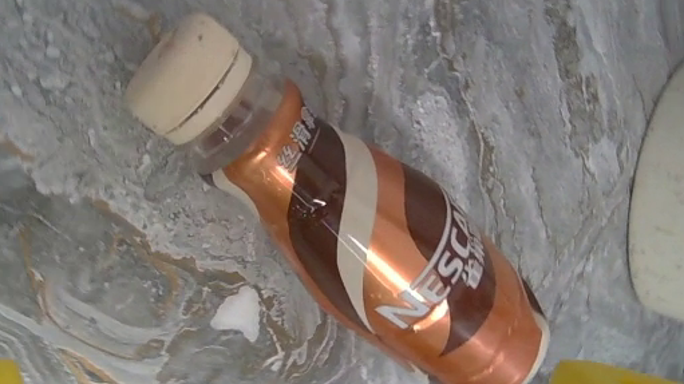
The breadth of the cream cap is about 3.1 cm.
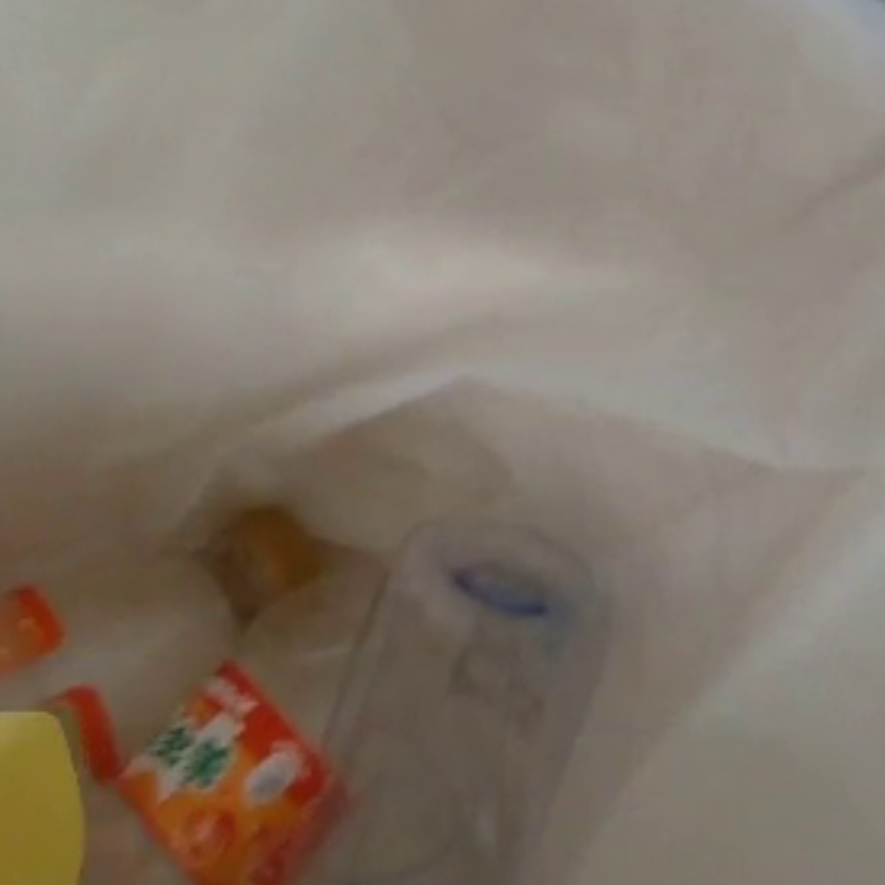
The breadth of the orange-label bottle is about 4.9 cm.
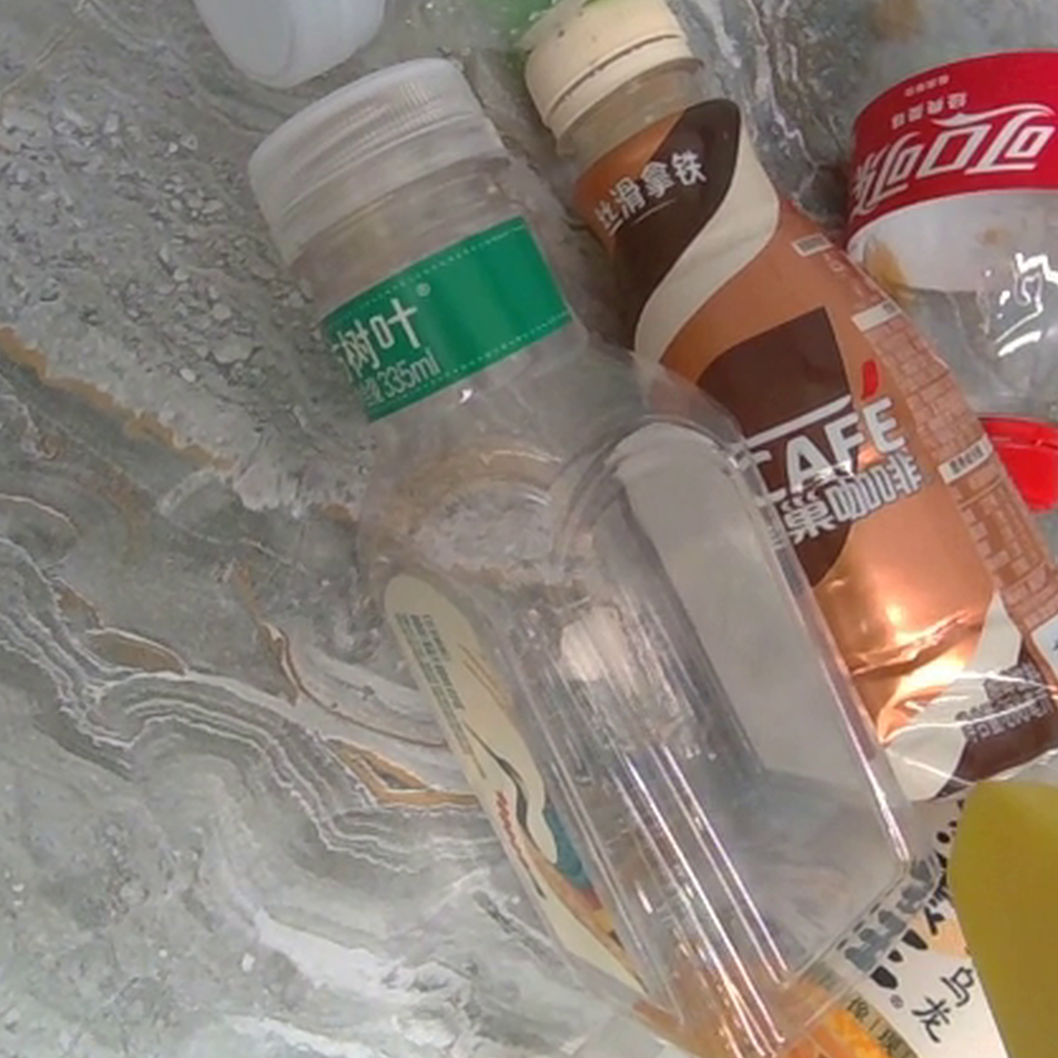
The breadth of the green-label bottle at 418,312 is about 6.6 cm.
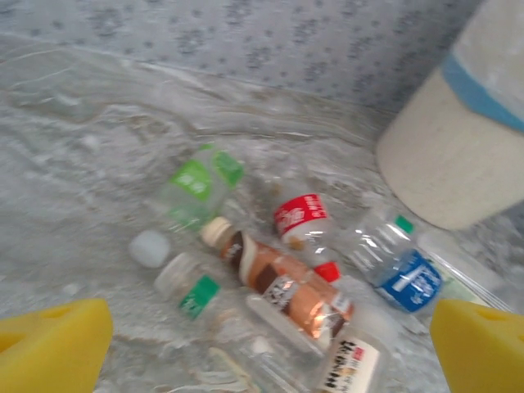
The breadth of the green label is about 1.8 cm.
